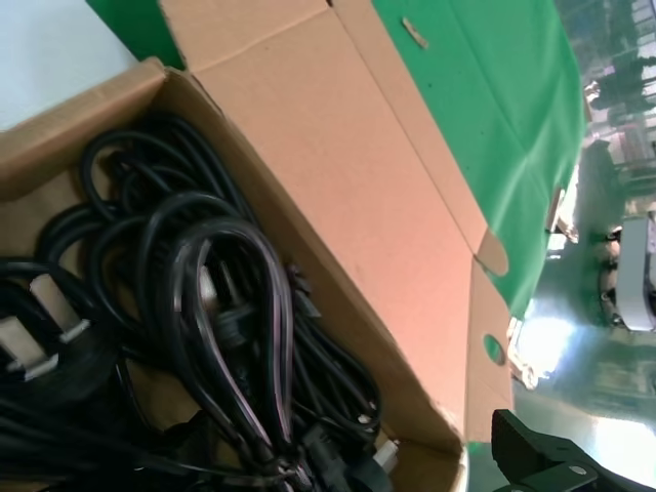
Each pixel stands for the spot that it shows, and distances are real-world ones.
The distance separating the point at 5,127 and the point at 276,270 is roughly 0.11 meters.
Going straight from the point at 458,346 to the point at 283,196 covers 0.16 meters.
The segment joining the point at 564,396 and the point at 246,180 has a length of 3.07 meters.
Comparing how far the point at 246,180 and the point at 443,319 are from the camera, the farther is the point at 443,319.
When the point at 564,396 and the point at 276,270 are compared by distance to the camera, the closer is the point at 276,270.
